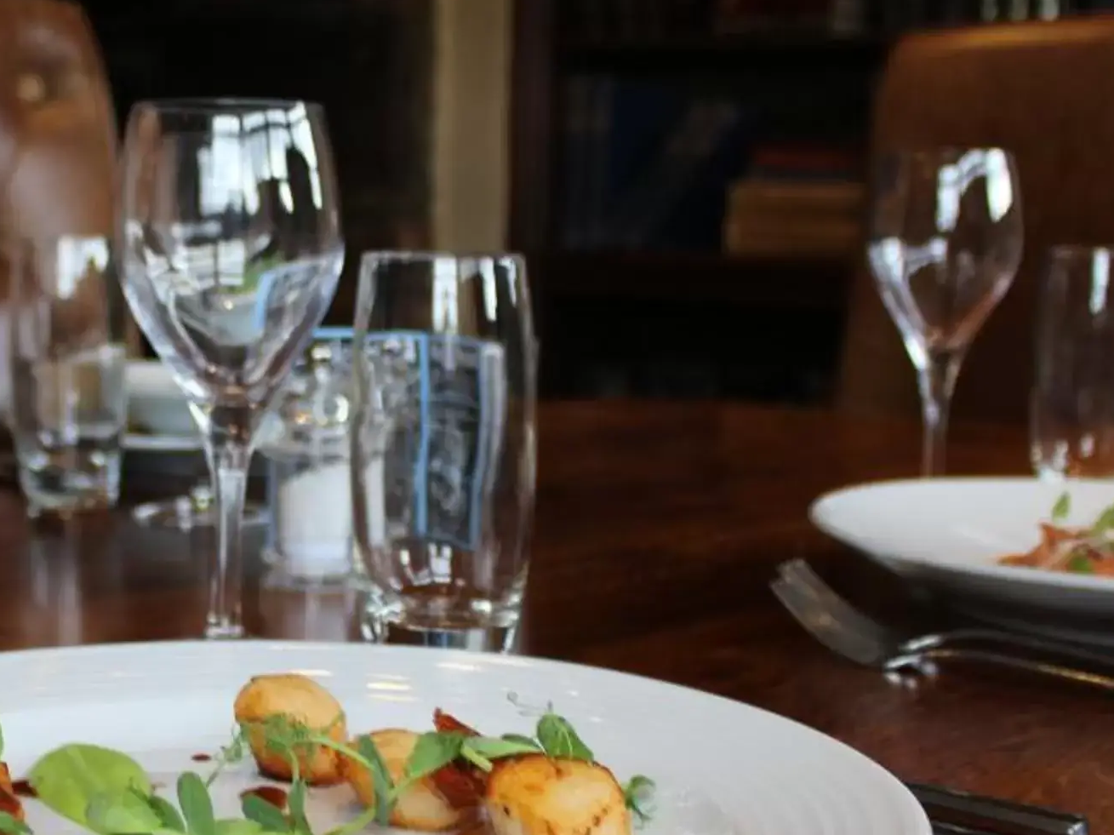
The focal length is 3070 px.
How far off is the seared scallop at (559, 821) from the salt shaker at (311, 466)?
I'd say 42.6cm.
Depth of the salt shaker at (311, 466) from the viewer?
Around 108.9cm.
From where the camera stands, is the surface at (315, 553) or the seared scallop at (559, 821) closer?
The seared scallop at (559, 821), by the look of it.
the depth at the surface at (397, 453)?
I'd say 91.4cm.
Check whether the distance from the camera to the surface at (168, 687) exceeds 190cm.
No
